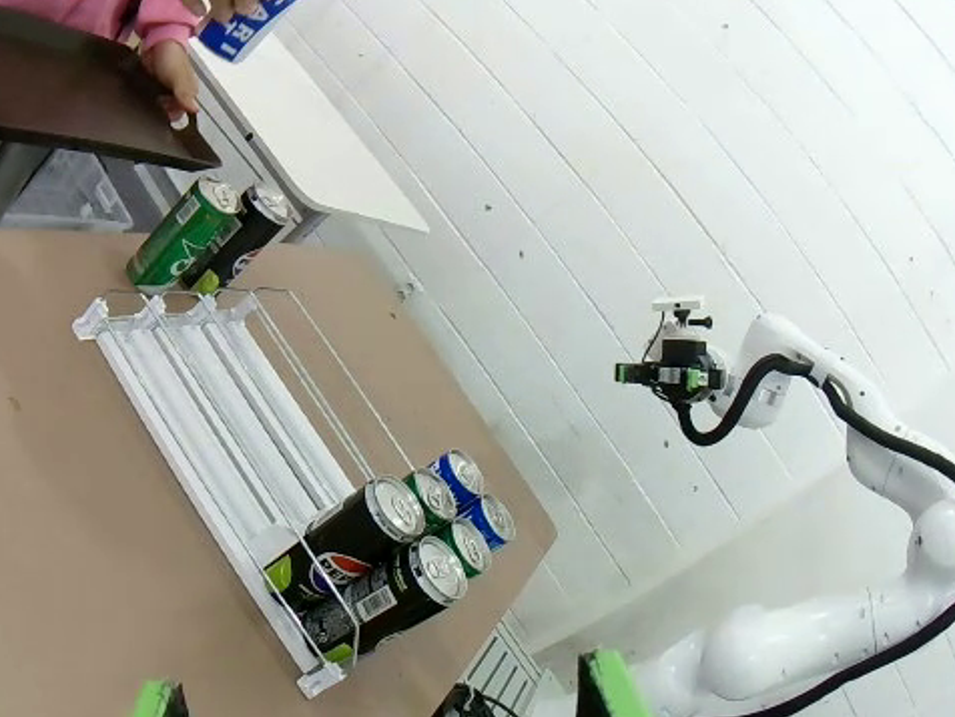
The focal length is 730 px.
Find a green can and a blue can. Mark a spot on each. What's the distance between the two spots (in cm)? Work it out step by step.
Green can: at (458, 533), depth ~ 60.4 cm
Blue can: at (458, 468), depth ~ 66.9 cm
Offset across the image ~ 5.3 cm
Depth offset = 66.9 - 60.4 = 6.5 cm
Straight-line distance = sqrt(offset across the image**2 + depth offset**2) = sqrt(5.3**2 + 6.5**2) = 8.4 cm
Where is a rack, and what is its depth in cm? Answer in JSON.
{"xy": [217, 402], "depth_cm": 67.8}
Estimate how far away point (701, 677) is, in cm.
90.8
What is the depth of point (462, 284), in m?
2.183
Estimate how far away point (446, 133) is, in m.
2.102
